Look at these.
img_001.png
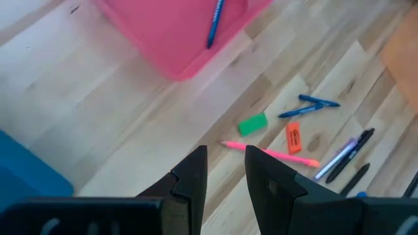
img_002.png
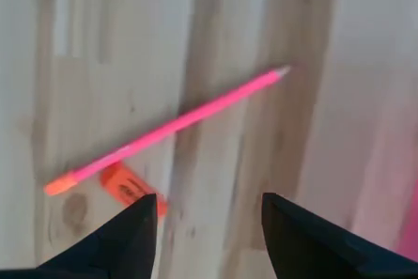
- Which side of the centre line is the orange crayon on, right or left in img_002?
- Left
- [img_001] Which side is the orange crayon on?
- Right
